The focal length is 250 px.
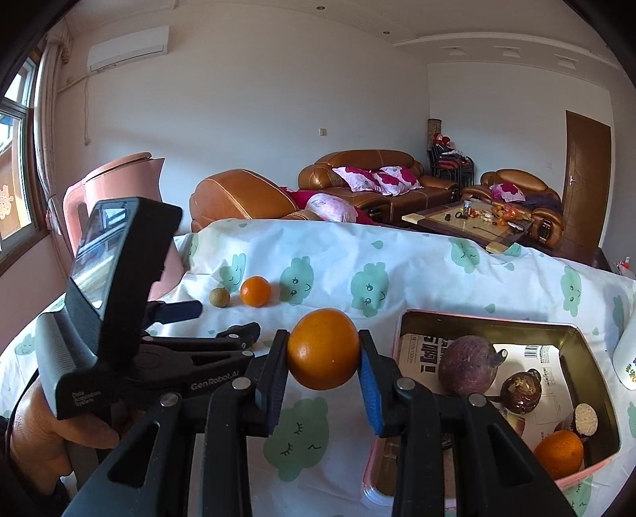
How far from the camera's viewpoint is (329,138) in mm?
2633

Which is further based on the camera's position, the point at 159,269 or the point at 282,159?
the point at 282,159

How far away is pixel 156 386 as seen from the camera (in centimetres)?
8.7

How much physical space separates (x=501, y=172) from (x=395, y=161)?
1.791m

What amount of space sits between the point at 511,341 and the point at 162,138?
2.478 metres

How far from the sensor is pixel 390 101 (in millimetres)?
2942

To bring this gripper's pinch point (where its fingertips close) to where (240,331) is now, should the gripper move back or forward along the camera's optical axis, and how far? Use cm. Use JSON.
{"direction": "forward", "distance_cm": 5.3}

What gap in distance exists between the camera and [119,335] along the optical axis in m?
0.080

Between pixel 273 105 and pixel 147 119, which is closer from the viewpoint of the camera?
pixel 147 119

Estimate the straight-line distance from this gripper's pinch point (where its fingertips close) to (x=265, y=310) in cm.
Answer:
16.4

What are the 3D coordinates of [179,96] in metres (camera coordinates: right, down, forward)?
(-1.285, -1.619, 1.496)

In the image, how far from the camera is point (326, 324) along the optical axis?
0.105m

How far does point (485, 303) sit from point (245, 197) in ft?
3.754

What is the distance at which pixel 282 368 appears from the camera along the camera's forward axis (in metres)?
0.093

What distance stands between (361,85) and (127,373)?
367.2 centimetres

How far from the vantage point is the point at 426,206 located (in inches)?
101.12

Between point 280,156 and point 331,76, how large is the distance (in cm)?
131.2

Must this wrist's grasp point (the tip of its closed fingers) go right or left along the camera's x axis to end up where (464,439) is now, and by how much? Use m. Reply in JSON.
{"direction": "right", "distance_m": 0.041}

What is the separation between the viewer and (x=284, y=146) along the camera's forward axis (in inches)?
92.57

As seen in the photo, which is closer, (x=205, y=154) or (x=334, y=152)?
(x=205, y=154)

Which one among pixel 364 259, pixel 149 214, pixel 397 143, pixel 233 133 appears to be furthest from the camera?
pixel 397 143

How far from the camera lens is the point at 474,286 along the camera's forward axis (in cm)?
23.5

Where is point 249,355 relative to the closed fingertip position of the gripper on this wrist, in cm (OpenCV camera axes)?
(-4.6, 1.5, 1.4)

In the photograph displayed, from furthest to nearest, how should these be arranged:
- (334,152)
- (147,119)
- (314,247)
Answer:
(334,152) > (147,119) > (314,247)

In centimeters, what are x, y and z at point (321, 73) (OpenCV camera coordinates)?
(0.4, -240.7, 219.5)

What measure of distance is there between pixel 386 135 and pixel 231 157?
2325mm

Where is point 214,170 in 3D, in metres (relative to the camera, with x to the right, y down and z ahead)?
(-1.014, -0.988, 2.027)
